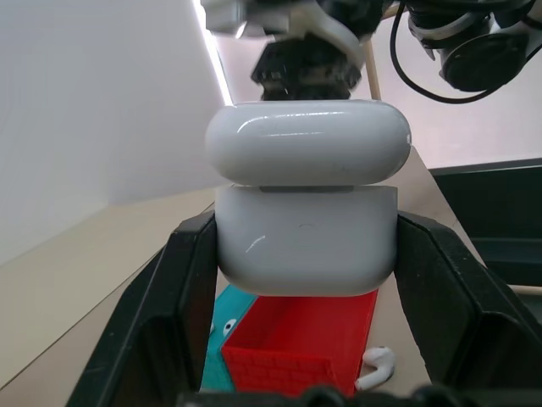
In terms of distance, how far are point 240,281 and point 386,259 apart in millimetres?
38

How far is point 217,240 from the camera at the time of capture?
3.63 inches

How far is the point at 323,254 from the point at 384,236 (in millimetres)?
16

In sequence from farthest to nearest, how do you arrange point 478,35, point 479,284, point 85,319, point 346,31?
point 85,319 > point 478,35 > point 346,31 > point 479,284

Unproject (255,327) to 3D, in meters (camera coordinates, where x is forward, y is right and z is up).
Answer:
(0.229, -0.011, -0.085)

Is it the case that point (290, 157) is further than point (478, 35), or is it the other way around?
point (478, 35)

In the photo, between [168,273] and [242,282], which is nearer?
[168,273]

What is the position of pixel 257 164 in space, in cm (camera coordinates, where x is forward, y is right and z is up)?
(7.9, -0.3, 1.0)

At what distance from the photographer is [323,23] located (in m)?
0.18

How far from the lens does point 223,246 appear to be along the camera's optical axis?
90mm

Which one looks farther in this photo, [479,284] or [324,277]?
[324,277]

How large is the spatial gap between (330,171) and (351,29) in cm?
16.2

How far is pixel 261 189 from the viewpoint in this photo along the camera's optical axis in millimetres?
87

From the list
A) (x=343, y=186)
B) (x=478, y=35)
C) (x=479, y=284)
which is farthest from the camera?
(x=478, y=35)

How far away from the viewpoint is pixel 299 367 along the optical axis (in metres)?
0.17

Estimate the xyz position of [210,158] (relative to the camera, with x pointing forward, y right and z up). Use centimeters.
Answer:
(8.2, -1.5, 1.1)

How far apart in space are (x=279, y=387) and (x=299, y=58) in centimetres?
18.9

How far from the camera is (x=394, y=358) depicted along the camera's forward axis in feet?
0.62

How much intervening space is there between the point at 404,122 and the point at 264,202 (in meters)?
0.04

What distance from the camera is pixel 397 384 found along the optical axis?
0.578ft

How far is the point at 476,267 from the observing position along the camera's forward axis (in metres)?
0.07

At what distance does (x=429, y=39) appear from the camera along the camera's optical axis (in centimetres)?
27.8

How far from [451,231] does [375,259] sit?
1.9 cm
